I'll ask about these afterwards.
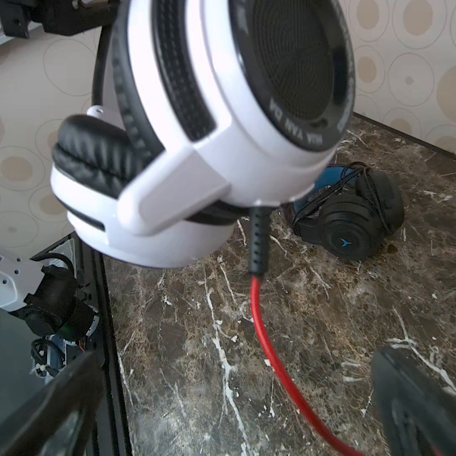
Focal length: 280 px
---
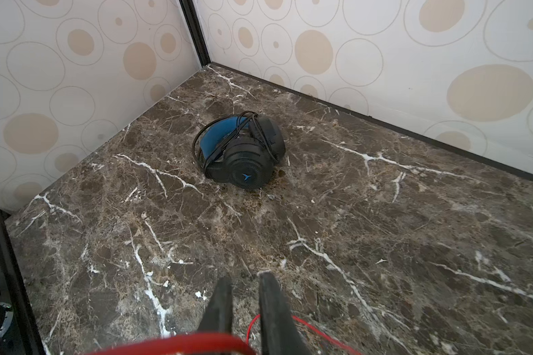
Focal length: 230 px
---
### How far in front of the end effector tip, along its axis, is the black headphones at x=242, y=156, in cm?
30.3

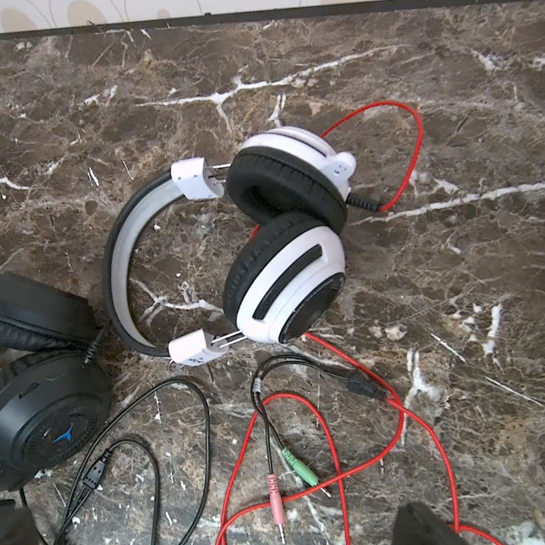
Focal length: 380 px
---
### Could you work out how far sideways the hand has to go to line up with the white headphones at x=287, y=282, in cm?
right 4.8

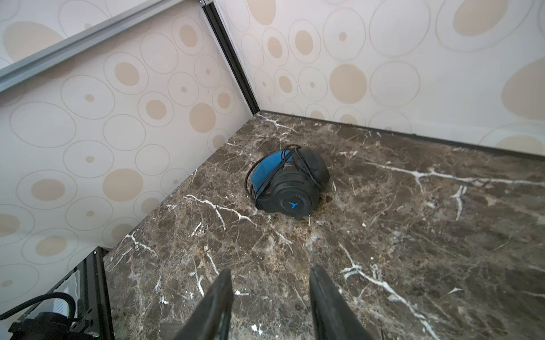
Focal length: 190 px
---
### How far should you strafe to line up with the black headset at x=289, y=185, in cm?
right 3.6

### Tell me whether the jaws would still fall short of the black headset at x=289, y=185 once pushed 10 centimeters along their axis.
Yes.

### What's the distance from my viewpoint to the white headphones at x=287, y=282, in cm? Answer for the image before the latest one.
24.8

